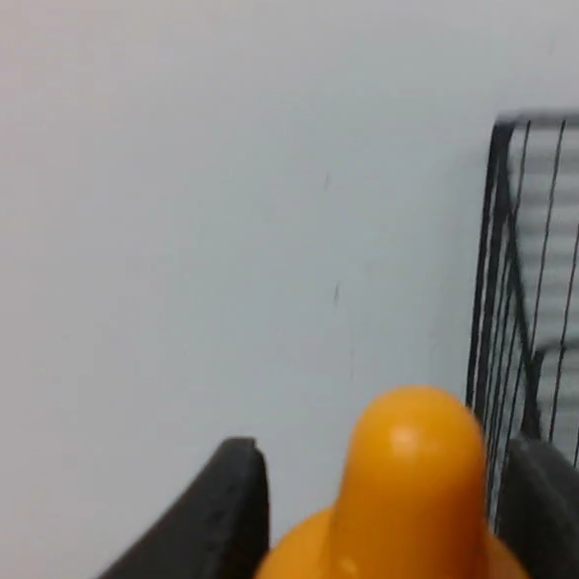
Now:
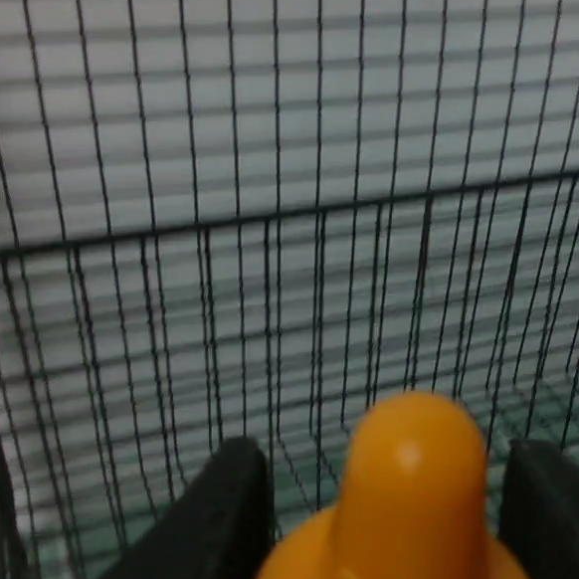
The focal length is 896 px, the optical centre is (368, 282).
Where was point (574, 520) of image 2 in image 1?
on the gripper
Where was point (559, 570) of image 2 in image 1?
on the gripper
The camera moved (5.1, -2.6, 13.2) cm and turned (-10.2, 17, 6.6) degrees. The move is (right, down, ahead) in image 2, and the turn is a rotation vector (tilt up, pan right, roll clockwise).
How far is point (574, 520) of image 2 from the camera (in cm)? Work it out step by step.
Same point in image 1: it moves with the camera, so can't triangulate
Depth by eye: about 9.2 cm
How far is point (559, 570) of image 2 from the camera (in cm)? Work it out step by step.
Same point in image 1: it moves with the camera, so can't triangulate
Depth by eye: about 9.0 cm
